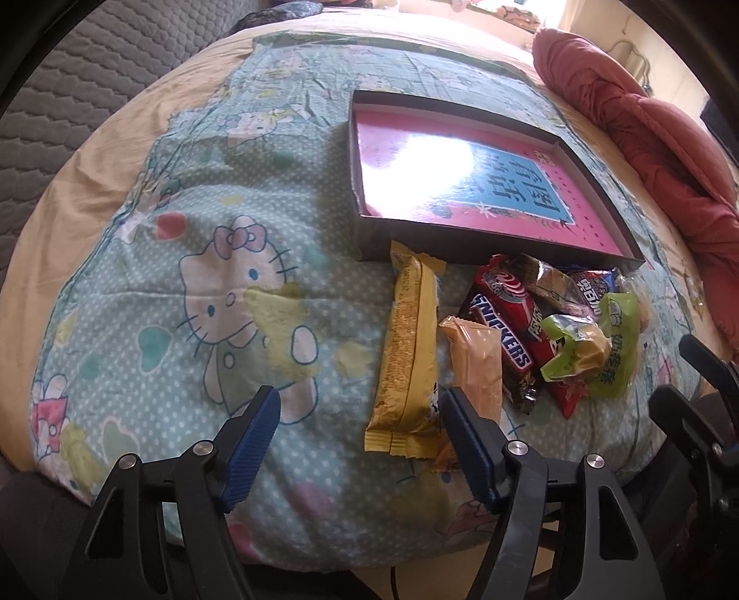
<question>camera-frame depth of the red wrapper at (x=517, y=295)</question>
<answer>16.0 cm</answer>
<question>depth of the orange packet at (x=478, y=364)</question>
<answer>12.6 cm</answer>
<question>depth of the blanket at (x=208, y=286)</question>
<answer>15.7 cm</answer>
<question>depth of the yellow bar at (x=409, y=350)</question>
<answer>12.9 cm</answer>
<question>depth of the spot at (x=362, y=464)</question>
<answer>12.5 cm</answer>
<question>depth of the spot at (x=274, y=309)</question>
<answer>14.9 cm</answer>
